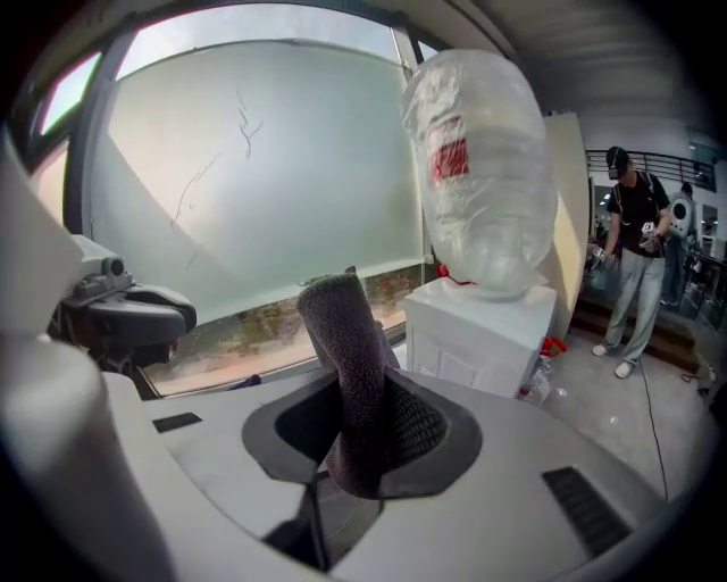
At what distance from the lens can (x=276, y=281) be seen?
2.086 feet

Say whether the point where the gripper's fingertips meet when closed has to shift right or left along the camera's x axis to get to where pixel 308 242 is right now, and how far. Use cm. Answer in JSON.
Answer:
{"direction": "left", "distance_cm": 22.0}

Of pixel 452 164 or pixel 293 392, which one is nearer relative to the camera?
pixel 293 392

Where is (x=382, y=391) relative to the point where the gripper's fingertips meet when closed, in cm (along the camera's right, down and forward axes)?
(1.6, 0.4, -2.1)

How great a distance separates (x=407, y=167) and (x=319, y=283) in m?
0.944

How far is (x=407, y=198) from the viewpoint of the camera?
0.814 m

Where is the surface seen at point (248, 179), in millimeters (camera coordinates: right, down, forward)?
(-419, -389, 485)

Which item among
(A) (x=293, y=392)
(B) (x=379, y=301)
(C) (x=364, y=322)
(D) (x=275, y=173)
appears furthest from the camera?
(B) (x=379, y=301)

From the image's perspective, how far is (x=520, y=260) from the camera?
0.703ft

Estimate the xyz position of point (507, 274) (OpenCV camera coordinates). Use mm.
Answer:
(240, -22, 242)

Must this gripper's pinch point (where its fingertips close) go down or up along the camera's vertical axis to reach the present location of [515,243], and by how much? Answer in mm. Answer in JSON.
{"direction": "up", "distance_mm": 120}

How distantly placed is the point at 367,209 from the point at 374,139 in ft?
1.144

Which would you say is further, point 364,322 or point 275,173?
point 275,173

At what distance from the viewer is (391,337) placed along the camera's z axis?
913 mm

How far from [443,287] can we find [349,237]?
48.5cm

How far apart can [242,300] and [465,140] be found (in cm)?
79.6

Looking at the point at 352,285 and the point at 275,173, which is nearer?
the point at 352,285

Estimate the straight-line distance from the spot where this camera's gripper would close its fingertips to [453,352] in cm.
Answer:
27.8

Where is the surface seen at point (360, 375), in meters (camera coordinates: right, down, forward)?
(-0.002, 0.046, 0.083)

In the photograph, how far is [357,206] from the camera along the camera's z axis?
27.90 inches

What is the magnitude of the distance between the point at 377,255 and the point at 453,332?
589mm

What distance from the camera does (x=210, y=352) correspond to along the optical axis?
0.620 m

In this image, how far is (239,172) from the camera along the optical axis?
46.2 cm

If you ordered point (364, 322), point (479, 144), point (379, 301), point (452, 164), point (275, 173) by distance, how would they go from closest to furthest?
1. point (364, 322)
2. point (479, 144)
3. point (452, 164)
4. point (275, 173)
5. point (379, 301)

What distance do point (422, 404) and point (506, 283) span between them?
0.301 meters

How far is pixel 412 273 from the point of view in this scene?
101.2 centimetres

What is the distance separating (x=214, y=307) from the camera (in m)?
0.538
